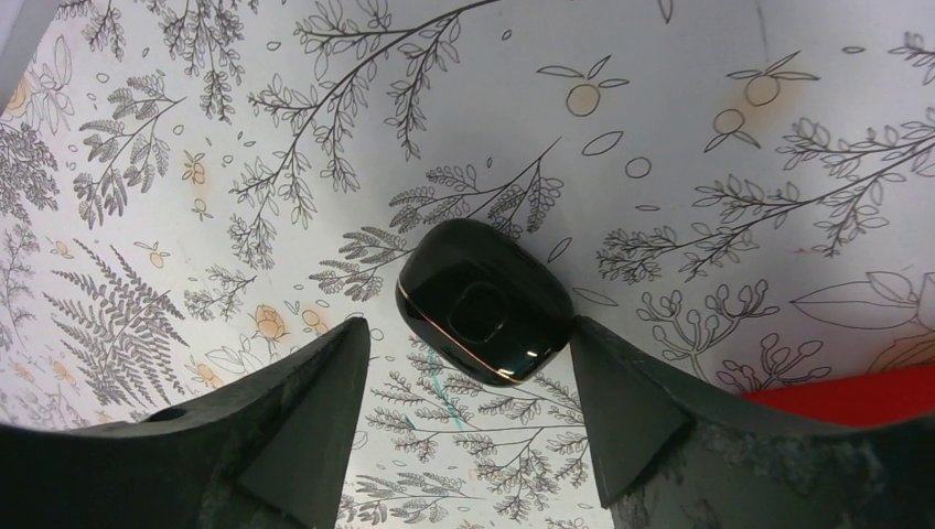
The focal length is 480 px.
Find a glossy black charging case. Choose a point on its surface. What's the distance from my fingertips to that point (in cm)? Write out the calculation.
Where the fingertips would meet: at (469, 328), depth ≈ 14.9 cm
Glossy black charging case: at (482, 300), depth ≈ 13.5 cm
Ahead = object depth − fingertip depth = 13.5 − 14.9 = -1.4 cm
Right of the fingertips ≈ 0.4 cm
Down from the fingertips ≈ -1.0 cm
Straight-line distance = √(ahead² + right² + down²) = √((-1.4)² + 0.4² + (-1.0)²) = 1.8 cm
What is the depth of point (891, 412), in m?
0.112
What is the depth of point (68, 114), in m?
0.199
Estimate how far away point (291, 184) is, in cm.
17.1
